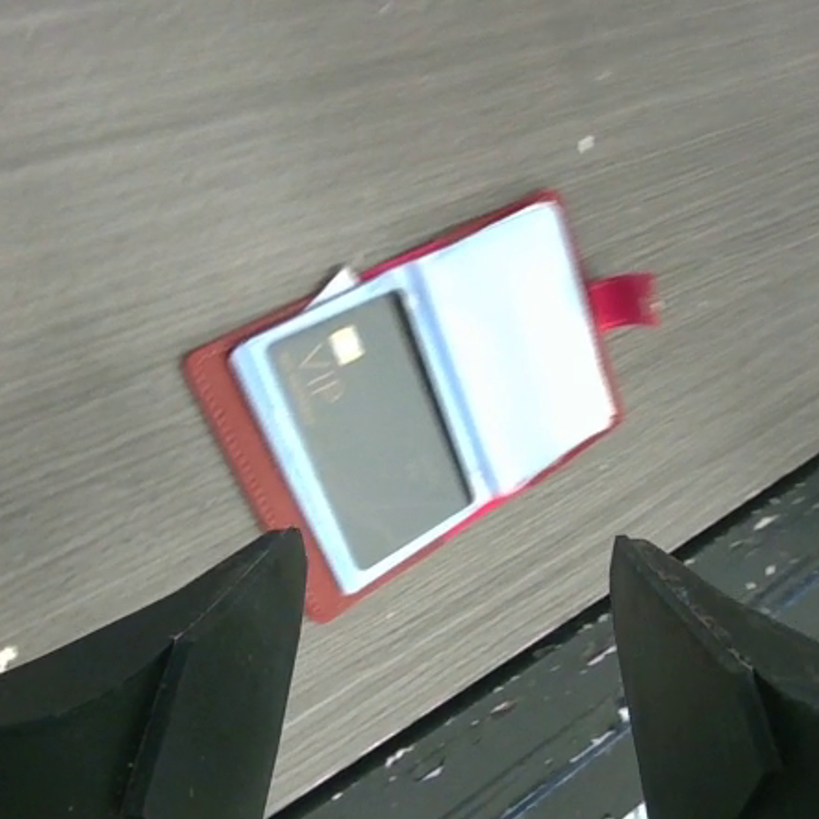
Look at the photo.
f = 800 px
Along the gripper's pointing direction, how far is the fingertip plane from the black VIP card?
a. 2.6 inches
b. 4.4 inches
c. 1.5 inches
b. 4.4 inches

Please report the left/right offset of the card holder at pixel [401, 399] from the gripper.
a. right by 0.8 inches
b. left by 0.8 inches
b. left by 0.8 inches

Which direction and how far sideways to align the fingertips with the black VIP card?
a. left by 1.4 inches
b. right by 1.4 inches
a. left by 1.4 inches

how far forward along the tool axis is the card holder relative to the finger tips
a. 4.4 inches
b. 7.9 inches
a. 4.4 inches

